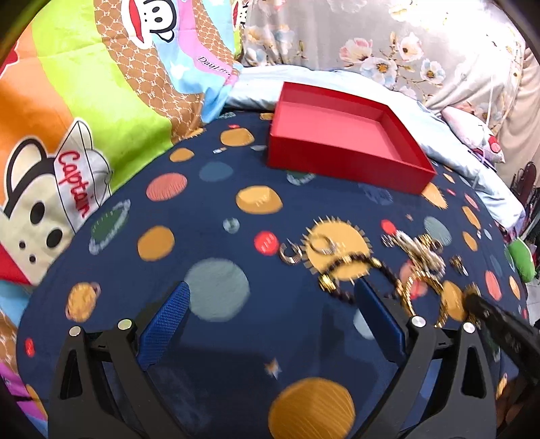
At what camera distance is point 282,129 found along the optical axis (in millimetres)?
323

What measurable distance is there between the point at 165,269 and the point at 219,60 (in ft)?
2.06

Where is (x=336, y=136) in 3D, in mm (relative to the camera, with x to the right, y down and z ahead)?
(114, -142, 325)

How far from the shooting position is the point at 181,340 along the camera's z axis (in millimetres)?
109

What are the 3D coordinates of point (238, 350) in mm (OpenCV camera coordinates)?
(-20, 83, 111)

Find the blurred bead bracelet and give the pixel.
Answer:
(351, 267)

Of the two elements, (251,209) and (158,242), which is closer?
(158,242)

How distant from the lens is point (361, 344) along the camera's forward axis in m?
0.12

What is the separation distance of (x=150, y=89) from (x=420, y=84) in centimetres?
132.2

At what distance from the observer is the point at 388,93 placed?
0.84 m

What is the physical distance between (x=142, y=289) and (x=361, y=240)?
0.644 feet

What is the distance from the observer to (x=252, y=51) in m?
0.89

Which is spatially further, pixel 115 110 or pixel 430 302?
pixel 115 110

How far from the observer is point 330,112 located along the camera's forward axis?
1.270 feet

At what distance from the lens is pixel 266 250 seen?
0.553ft

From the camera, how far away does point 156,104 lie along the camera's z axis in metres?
0.28

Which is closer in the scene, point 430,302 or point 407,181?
point 430,302

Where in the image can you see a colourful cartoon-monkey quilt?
(68, 135)

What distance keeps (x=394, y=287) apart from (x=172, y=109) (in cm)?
40.9
